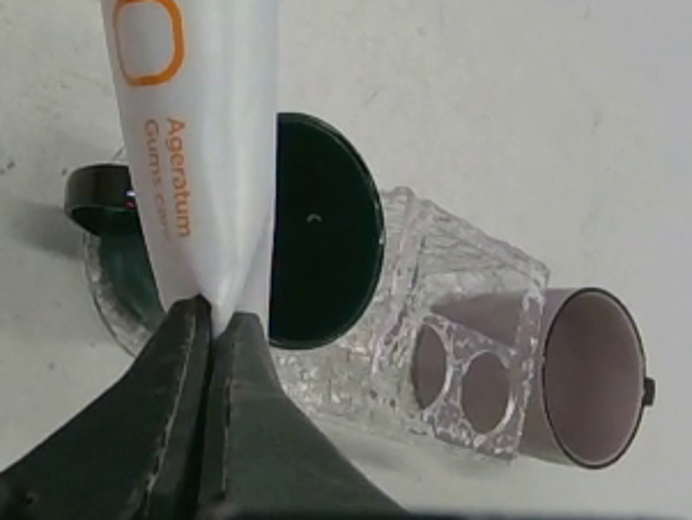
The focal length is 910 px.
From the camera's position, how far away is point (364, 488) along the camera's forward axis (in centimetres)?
8.1

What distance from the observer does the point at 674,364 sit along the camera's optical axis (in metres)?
0.698

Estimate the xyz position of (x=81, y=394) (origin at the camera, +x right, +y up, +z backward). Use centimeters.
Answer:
(-10.9, -5.5, -36.6)

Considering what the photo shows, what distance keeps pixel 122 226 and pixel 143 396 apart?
0.250 metres

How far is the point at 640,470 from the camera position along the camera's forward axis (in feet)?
2.153

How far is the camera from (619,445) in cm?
47.2

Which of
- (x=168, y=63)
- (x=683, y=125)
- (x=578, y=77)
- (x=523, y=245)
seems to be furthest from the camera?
(x=683, y=125)

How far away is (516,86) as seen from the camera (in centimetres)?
58.3

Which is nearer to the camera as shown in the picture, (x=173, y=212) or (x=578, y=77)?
(x=173, y=212)

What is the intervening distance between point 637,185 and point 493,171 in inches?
6.64

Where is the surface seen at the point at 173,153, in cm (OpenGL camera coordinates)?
(-2.6, 1.6, -13.1)

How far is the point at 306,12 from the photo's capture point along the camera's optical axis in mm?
462

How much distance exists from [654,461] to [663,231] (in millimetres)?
167

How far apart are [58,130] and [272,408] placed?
296mm

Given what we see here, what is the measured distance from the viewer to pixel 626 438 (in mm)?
475

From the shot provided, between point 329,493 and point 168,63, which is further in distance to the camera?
point 168,63

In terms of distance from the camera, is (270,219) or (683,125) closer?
(270,219)

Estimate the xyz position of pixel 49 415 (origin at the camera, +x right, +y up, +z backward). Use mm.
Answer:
(-119, -63, -356)

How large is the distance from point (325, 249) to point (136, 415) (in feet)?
0.940

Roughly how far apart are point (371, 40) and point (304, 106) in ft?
0.215

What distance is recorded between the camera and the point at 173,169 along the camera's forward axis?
132mm

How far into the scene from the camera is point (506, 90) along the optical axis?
575 mm

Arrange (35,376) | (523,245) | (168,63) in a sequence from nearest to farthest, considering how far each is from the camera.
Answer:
1. (168,63)
2. (35,376)
3. (523,245)
